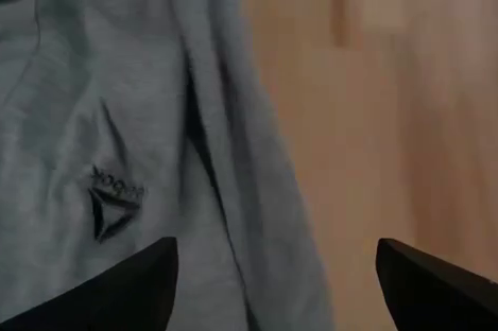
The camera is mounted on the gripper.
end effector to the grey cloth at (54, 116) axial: 11.6 centimetres
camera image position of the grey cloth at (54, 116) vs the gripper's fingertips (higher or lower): higher
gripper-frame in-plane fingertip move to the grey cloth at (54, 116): 12.8 centimetres left / 2.6 centimetres up
